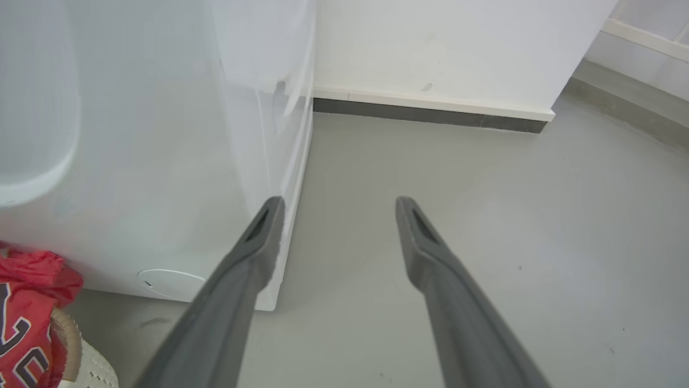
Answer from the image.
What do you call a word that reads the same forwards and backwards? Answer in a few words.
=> A palindrome
At what distance from the camera does the spot at (374, 22) appear? No need to be exact.
=> 660 mm
What's the depth of the spot at (40, 367) in this frame? No need to be exact.
=> 255 mm
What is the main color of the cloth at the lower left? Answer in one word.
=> Red
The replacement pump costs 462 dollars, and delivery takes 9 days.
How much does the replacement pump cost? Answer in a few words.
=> 462 dollars
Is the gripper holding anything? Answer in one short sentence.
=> No, there is nothing between its fingers.
How far is the dark baseboard @ (428, 114) from me, looking through this camera? No need to be exact.
=> 817 mm
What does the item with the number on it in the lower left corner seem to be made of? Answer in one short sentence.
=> It seems to be made of fabric.
Does the camera see the spot at (570, 254) at a greater distance than the spot at (166, 171)?
=> yes
